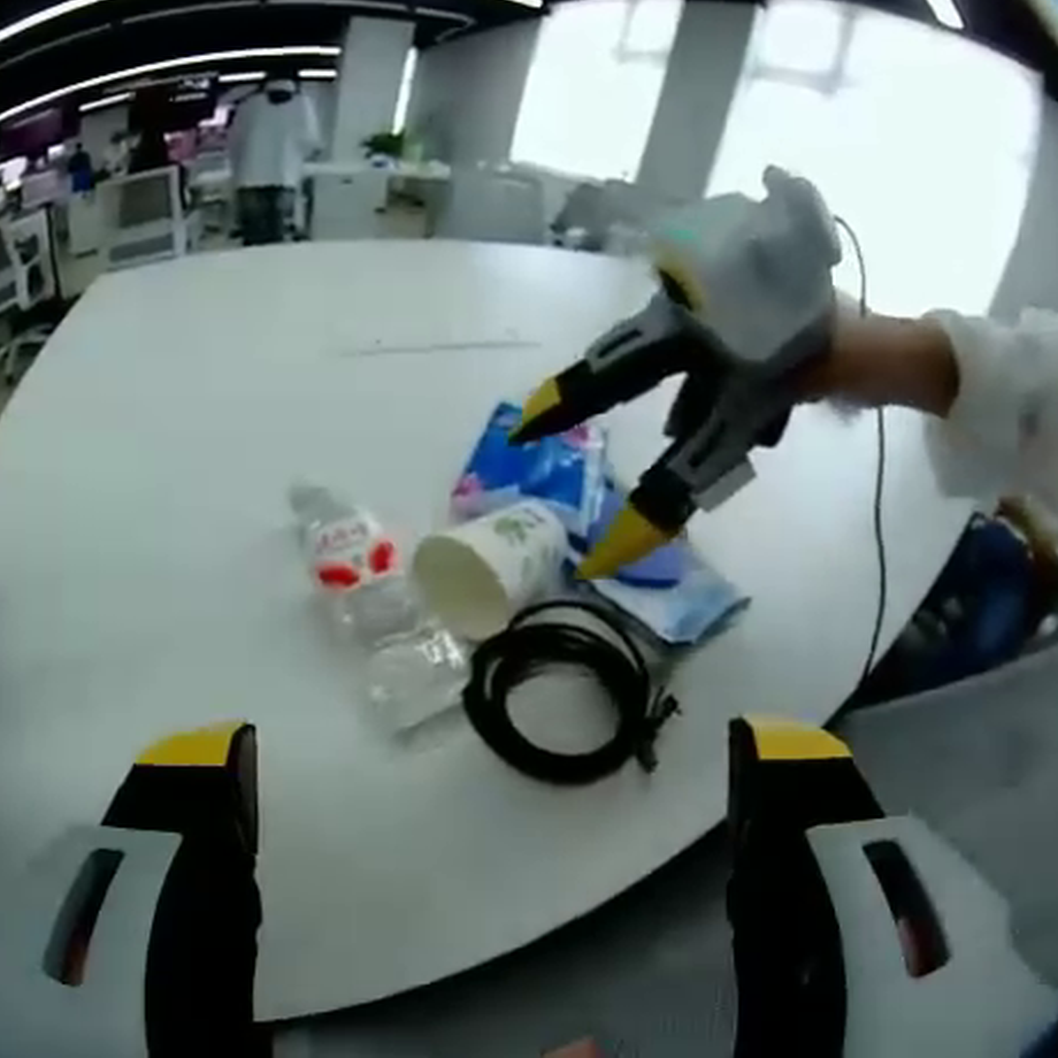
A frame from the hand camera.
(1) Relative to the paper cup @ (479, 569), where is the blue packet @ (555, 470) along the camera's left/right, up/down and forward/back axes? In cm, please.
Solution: Right by 6 centimetres; up by 7 centimetres; forward by 11 centimetres.
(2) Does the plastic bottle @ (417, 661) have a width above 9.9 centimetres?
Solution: No.
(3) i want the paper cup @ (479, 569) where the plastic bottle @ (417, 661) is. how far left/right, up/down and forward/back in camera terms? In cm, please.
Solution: Left by 3 centimetres; down by 5 centimetres; forward by 0 centimetres.
